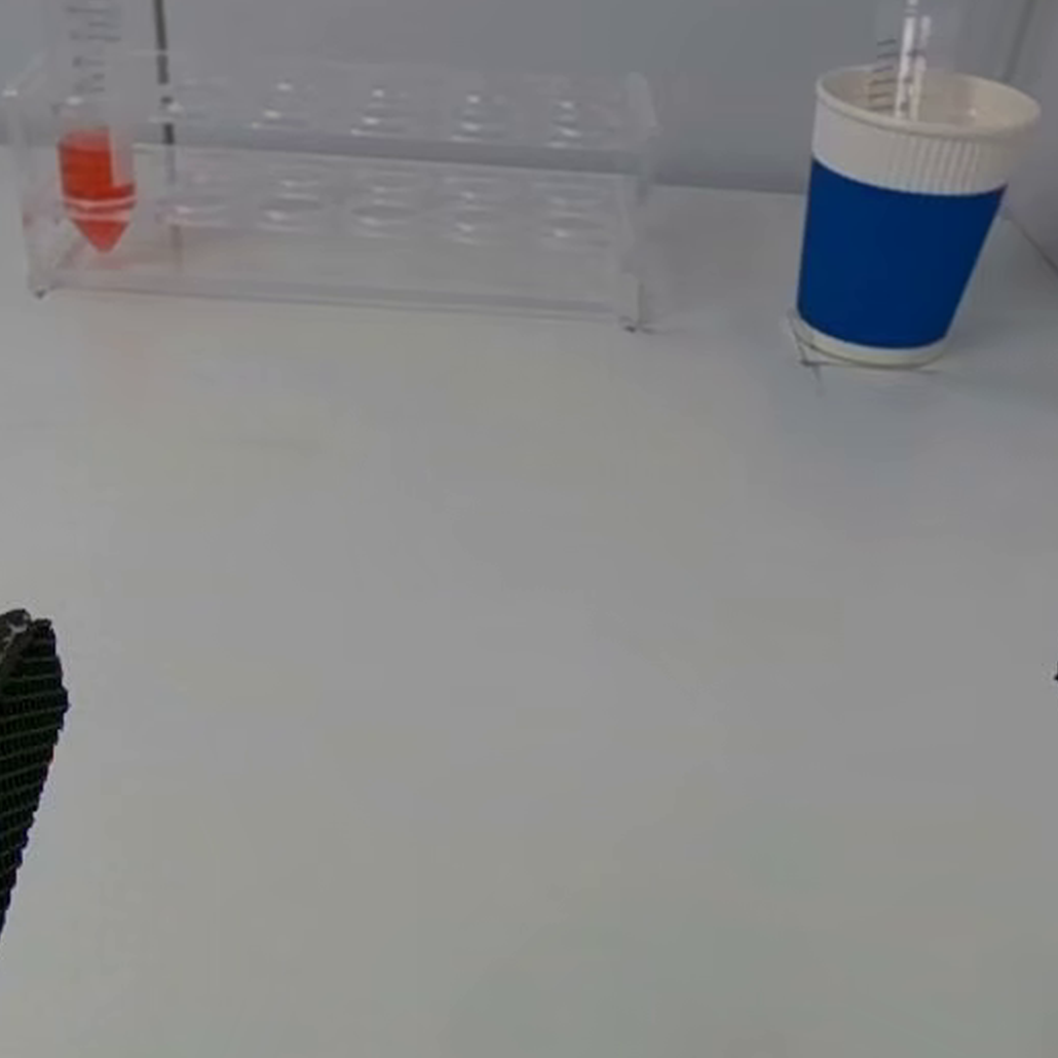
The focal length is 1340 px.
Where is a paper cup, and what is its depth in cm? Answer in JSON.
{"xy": [911, 173], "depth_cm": 45.0}
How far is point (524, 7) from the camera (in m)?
0.62
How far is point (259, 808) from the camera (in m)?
0.30
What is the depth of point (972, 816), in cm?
31.3
